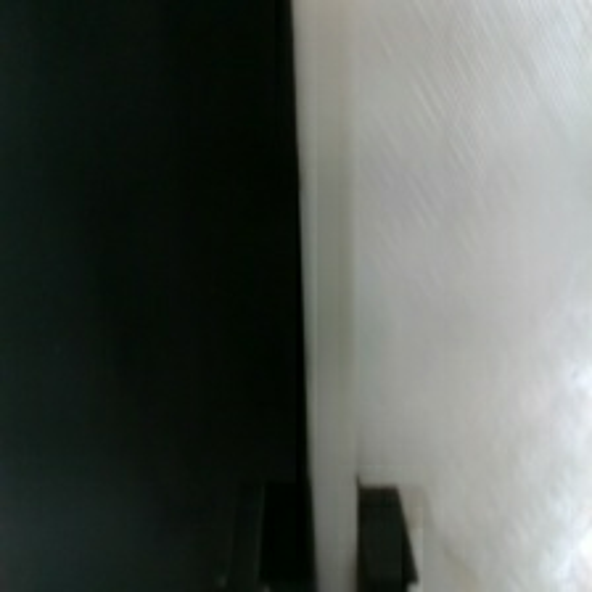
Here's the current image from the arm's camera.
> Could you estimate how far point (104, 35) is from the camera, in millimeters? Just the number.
78
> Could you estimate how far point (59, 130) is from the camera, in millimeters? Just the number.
81
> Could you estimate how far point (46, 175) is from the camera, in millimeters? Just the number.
82
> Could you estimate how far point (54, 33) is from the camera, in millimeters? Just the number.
77
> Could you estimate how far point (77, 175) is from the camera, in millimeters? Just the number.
83
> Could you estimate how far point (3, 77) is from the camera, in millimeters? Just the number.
77
